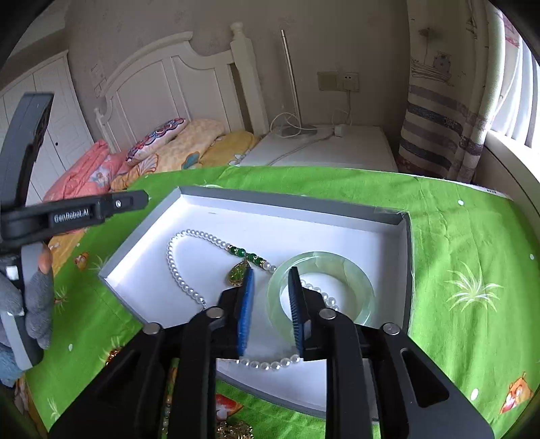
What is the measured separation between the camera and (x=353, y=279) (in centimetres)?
14.7

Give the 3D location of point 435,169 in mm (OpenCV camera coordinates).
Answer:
(489, -160, 466)

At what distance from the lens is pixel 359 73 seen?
0.637 meters

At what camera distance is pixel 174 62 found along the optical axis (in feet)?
2.479

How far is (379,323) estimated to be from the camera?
127 mm

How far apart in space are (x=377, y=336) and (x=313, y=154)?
2.107 ft

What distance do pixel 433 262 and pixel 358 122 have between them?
2.746 ft

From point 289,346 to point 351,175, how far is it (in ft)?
0.752

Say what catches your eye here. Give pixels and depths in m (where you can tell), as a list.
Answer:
- pearl necklace [173, 269]
- grey box [287, 203]: 0.218 m
- gold-green pendant [238, 272]
- pale green jade bangle [338, 270]

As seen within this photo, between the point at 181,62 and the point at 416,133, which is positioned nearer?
the point at 416,133

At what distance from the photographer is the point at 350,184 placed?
255 mm

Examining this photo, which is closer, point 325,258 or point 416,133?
point 325,258

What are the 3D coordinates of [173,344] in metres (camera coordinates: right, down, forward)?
(-0.038, 0.047, 0.064)

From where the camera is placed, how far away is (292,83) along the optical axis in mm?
700

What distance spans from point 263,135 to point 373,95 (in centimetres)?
54.2

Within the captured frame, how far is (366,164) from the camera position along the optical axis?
554 millimetres

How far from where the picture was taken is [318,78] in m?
0.712

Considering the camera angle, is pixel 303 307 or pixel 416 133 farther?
pixel 416 133
